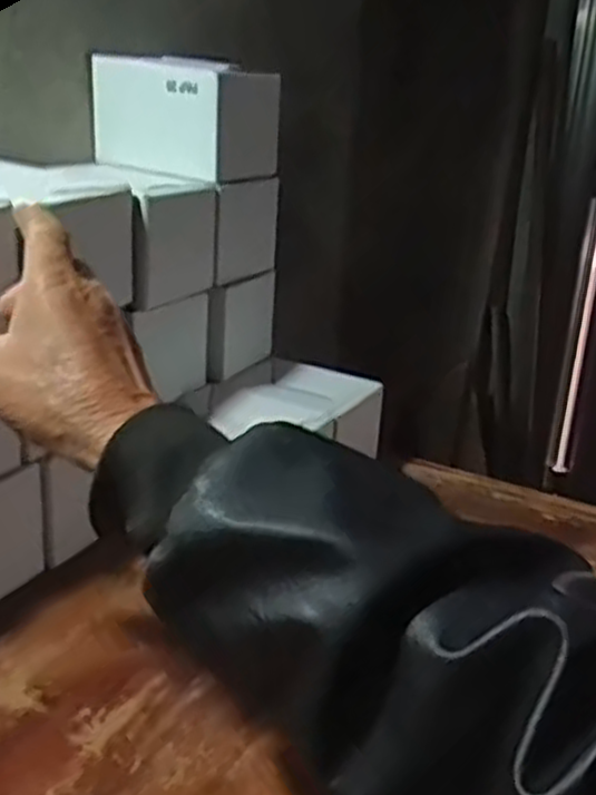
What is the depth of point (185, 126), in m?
0.618
